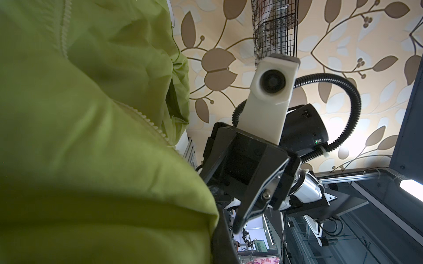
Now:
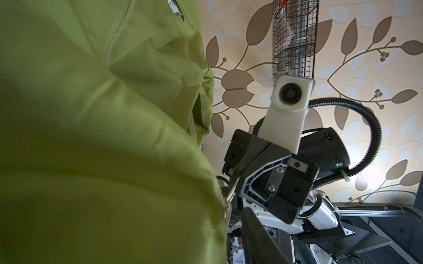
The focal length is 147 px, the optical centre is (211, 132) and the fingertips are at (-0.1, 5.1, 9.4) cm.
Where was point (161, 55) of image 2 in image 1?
[114, 46]
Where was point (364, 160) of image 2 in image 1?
[343, 135]
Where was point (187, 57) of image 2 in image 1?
[148, 44]
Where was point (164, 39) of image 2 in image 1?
[117, 24]
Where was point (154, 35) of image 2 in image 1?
[98, 23]
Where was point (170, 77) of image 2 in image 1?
[131, 71]
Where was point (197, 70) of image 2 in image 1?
[164, 58]
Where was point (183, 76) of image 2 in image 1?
[148, 67]
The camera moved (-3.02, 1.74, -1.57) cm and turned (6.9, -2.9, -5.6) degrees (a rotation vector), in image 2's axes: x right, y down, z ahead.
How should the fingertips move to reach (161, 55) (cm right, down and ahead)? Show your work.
Match in image 1: (114, 46)
Lens distortion: small
Without the rotation = (114, 46) rotated by (-6.9, 2.9, 5.6) degrees = (137, 63)
Shift in x = 137 - 161 = -24 px
Pixels from centre = 137 - 211 = -74 px
Depth = (focal length · move right - pixels from centre · move ahead) / shift = (147 · (-3.02) - (-74) · (-1.57)) / (-24) = (-443.94 - 116.18) / (-24) = -560.12 / (-24) = 23.3 cm
Right of the camera ≈ -7.9 cm
Down from the camera ≈ -11.4 cm
From the fingertips = (right, down, depth) - fingertips = (-7.9, -11.4, 23.3) - (-0.1, 5.1, 9.4) = (-7.8, -16.5, 13.9) cm
Between the fingers? no
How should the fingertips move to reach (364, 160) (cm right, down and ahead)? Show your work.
Match in image 1: (343, 135)
Lens distortion: small, but non-square pixels can throw off triangulation
Estimated depth ≈ 21.1 cm
Right of the camera ≈ 22.1 cm
Down from the camera ≈ 3.8 cm
From the fingertips = (right, down, depth) - fingertips = (22.1, 3.8, 21.1) - (-0.1, 5.1, 9.4) = (22.2, -1.3, 11.7) cm
Between the fingers? no
